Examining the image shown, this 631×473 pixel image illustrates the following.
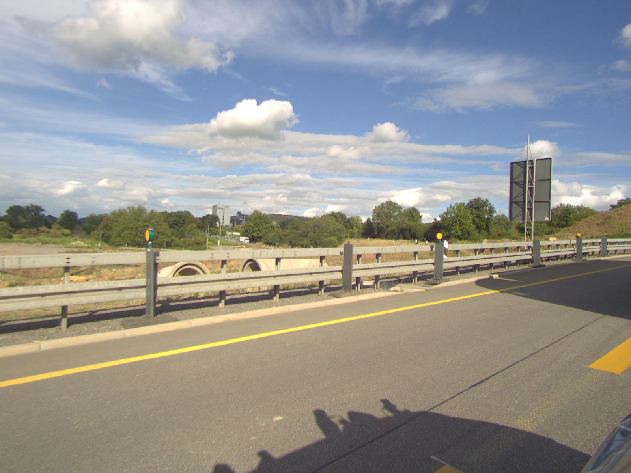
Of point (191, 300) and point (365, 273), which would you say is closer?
point (191, 300)

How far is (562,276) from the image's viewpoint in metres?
13.8

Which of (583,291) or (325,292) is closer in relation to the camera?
(325,292)

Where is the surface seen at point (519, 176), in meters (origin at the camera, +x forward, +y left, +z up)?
(20.24, -10.57, 2.99)

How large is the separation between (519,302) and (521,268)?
8553 millimetres

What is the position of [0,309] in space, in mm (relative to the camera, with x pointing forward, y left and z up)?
(5177, 4146, -923)

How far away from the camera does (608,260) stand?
20.9 metres

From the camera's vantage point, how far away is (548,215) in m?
19.2

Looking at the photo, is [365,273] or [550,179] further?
[550,179]

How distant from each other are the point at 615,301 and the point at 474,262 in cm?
513

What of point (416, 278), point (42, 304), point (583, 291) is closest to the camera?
point (42, 304)

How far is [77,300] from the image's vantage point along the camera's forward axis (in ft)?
18.9

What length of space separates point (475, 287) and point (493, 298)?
1942 mm

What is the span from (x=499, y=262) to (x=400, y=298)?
11171 millimetres

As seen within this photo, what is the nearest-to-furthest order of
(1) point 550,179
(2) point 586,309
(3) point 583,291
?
(2) point 586,309
(3) point 583,291
(1) point 550,179

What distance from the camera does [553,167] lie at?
1902cm

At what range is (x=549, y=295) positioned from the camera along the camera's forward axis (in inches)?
380

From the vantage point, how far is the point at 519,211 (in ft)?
66.3

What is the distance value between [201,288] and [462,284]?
7.82 metres

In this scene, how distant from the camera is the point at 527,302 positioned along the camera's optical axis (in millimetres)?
8543

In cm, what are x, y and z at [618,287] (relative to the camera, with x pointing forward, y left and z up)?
(1092, -846, -136)

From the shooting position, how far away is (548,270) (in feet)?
51.4

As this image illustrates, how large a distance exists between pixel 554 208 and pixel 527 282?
29.8 ft
